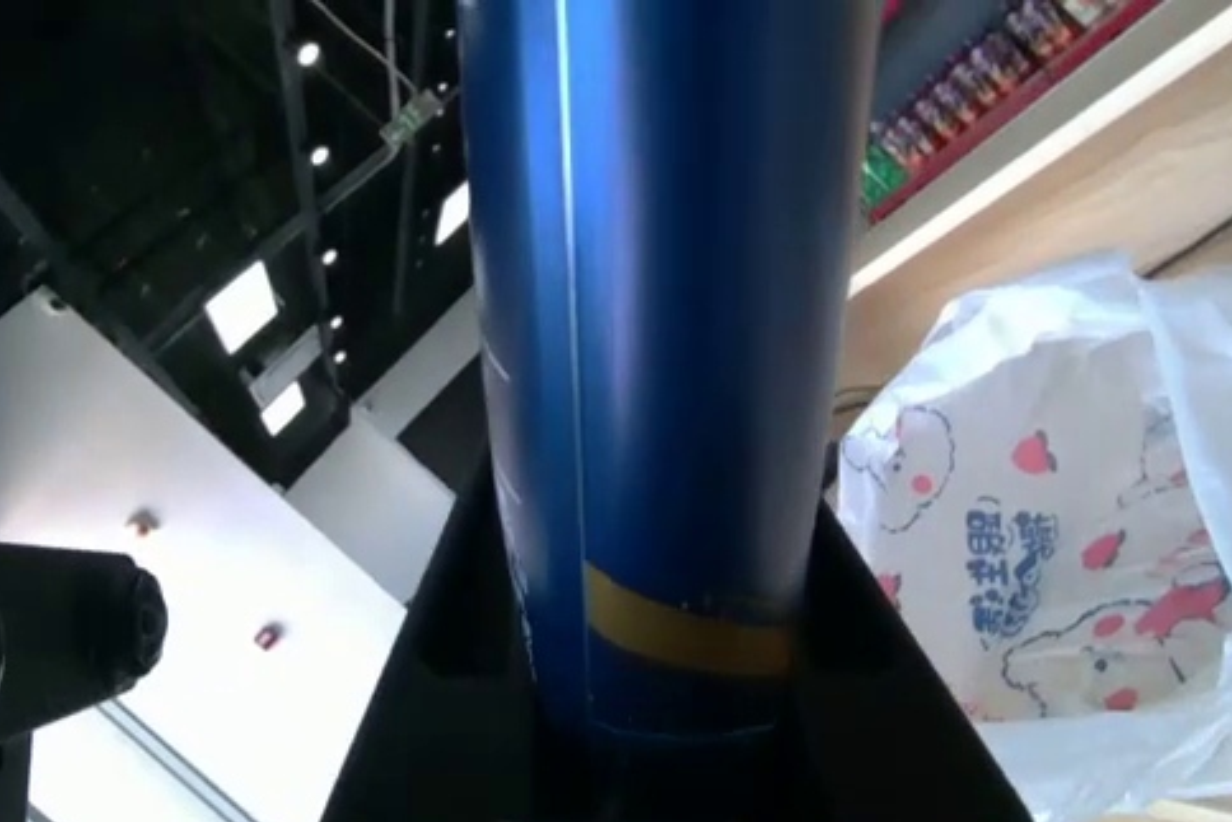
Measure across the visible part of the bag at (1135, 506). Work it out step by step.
Physical size ≈ 24.5 cm
Edges: (1068, 266), (1216, 793)
Apparent size = sqrt((1216 - 1068)^2 + (793 - 266)^2) = 547 px
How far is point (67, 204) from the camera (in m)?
3.789
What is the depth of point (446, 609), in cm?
8.4
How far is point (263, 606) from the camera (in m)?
4.005
